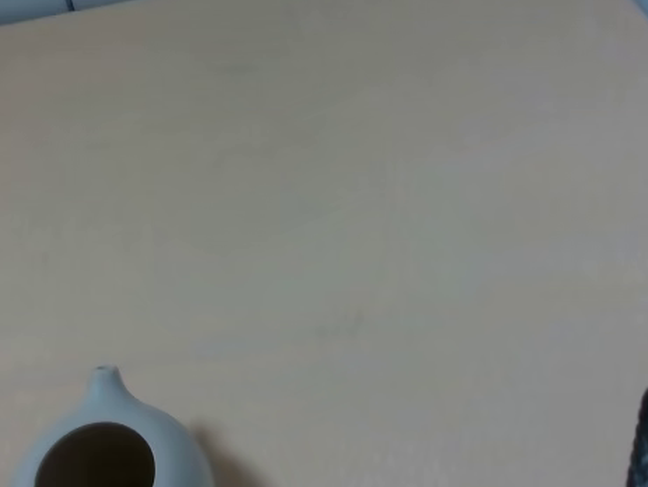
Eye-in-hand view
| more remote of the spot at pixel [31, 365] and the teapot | the spot at pixel [31, 365] |
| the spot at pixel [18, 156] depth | 54.6 cm |
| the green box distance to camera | not in this picture |
